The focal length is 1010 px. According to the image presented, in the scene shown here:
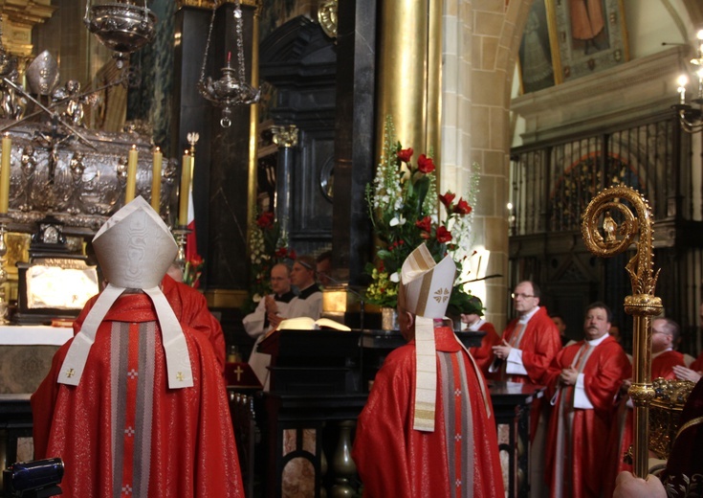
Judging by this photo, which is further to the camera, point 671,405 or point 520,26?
point 520,26

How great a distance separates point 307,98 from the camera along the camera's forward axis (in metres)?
11.6

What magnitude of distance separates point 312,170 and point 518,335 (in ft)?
13.4

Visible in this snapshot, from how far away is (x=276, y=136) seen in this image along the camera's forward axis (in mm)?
11555

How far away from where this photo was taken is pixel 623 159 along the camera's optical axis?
45.2 feet

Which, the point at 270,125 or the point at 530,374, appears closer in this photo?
the point at 530,374

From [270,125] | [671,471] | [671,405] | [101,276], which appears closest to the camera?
[671,471]

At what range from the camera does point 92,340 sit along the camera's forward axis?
12.5 feet

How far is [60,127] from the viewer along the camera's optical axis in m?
7.05

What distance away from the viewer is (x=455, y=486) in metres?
4.26

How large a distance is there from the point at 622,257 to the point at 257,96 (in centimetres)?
808

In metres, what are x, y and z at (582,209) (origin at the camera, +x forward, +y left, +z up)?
(14.23, -3.25, 0.56)

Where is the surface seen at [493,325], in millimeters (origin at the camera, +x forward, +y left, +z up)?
(9289, -1302, -699)

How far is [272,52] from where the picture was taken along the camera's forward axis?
11570mm

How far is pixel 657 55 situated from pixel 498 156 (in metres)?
4.53

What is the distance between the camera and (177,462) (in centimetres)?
387

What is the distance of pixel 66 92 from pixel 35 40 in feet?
43.4

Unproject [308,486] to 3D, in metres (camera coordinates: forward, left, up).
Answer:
(5.36, 0.23, -1.26)

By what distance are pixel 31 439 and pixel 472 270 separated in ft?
13.8

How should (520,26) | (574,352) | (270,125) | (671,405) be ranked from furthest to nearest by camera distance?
(270,125)
(520,26)
(574,352)
(671,405)

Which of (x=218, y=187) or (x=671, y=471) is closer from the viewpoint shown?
(x=671, y=471)

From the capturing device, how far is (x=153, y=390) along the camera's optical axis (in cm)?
385

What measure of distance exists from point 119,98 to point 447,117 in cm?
1066
